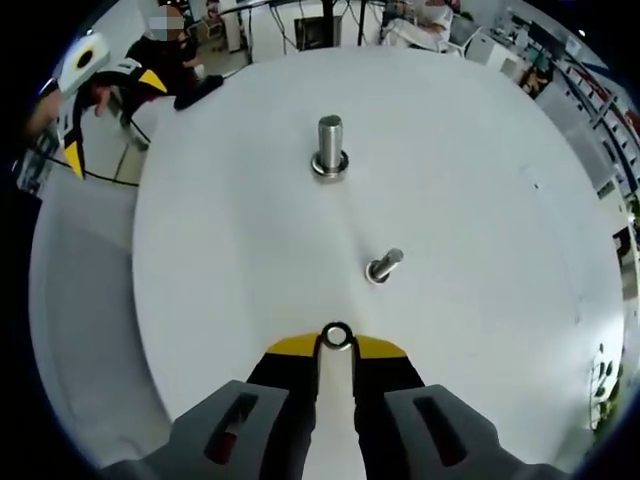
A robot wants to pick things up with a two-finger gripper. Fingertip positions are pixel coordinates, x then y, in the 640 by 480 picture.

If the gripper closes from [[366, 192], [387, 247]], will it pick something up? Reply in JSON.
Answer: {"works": false, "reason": "misses"}

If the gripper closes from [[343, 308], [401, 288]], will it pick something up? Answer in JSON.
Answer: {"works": false, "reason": "slips"}

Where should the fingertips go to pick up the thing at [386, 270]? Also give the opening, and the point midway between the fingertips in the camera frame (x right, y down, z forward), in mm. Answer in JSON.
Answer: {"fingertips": [[360, 294], [405, 239]], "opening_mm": 54, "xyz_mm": [41, 15, 148]}

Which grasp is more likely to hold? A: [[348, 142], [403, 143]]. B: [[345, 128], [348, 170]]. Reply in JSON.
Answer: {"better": "B", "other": "misses"}

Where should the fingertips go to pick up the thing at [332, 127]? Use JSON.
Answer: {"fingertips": [[310, 150], [350, 145]]}

